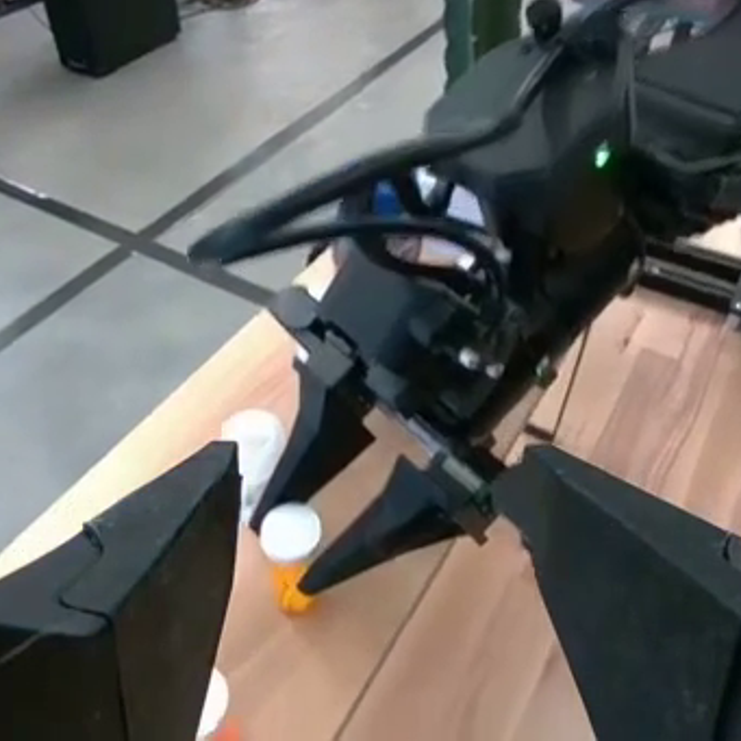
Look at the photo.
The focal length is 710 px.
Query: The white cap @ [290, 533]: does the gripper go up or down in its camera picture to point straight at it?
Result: down
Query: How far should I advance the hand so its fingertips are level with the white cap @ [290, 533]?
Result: about 16.3 centimeters
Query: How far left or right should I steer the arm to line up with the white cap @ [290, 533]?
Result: left: 2.8 centimeters
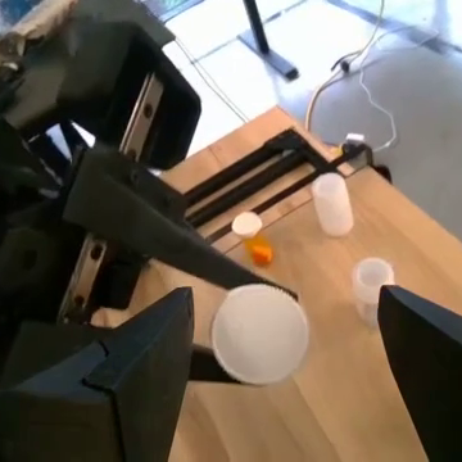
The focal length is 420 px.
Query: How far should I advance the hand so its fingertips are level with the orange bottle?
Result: about 26.9 centimeters
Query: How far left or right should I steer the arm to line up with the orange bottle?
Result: left: 1.7 centimeters
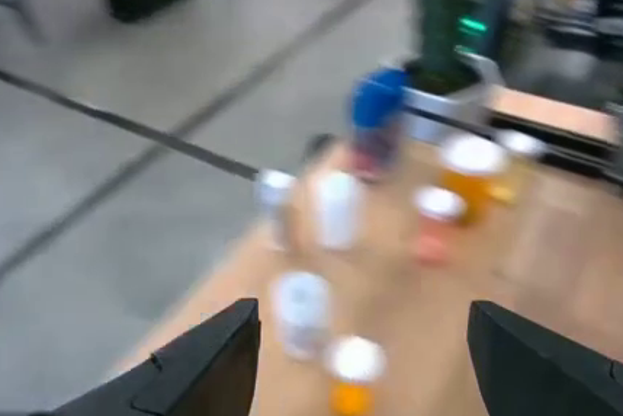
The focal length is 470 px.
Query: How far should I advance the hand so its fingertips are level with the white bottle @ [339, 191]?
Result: about 25.2 centimeters
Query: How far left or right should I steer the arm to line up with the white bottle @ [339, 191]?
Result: left: 0.5 centimeters
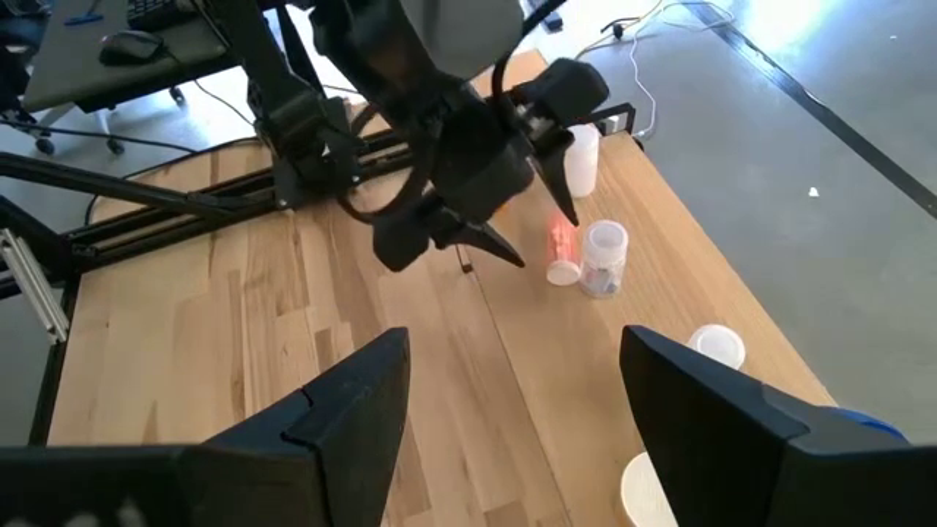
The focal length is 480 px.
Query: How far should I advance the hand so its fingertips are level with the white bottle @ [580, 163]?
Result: about 32.3 centimeters
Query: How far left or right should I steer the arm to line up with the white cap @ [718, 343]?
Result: right: 13.7 centimeters
